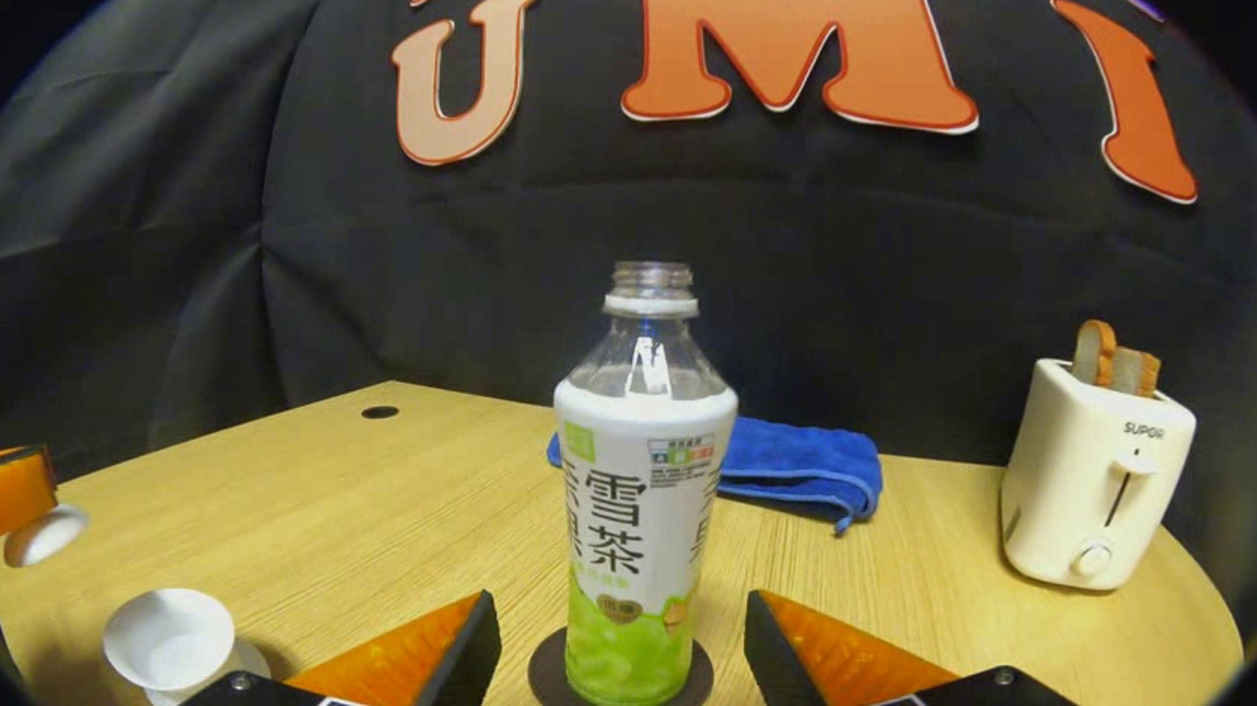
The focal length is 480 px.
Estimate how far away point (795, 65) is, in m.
0.31
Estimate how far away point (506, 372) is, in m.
0.60
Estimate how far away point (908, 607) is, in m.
0.23
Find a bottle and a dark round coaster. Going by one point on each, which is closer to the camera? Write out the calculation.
Bottle: at (643, 401), depth ~ 12.7 cm
Dark round coaster: at (569, 705), depth ~ 17.8 cm
Comparison: 12.7 < 17.8
Closer to the camera: bottle
